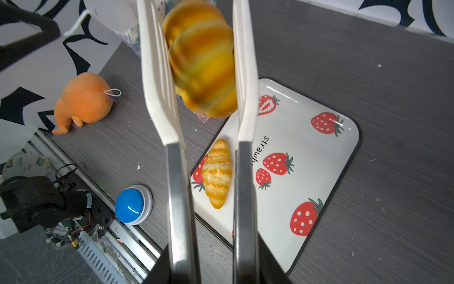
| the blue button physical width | 68 millimetres |
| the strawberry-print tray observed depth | 352 millimetres |
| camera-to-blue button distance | 369 millimetres |
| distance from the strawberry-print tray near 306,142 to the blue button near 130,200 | 419 millimetres |
